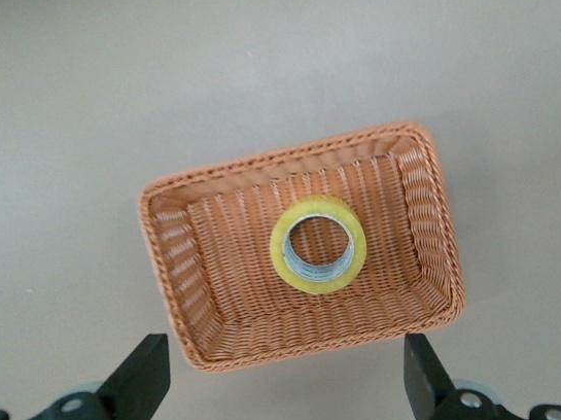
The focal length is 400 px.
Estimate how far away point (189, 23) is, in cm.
48.2
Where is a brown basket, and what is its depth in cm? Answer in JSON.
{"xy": [208, 218], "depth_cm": 50.9}
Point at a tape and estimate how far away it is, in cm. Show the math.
Position in the image: (313, 279)
Endpoints: (299, 199), (335, 289)
Size in pixels = √((335 - 299)² + (289 - 199)²) = 97 px
Physical size ≈ 11.3 cm
Depth = focal length · physical size / size in pixels = 400 · 11.3 / 97 = 46.6 cm
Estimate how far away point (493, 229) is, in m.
0.507
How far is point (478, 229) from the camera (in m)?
0.508
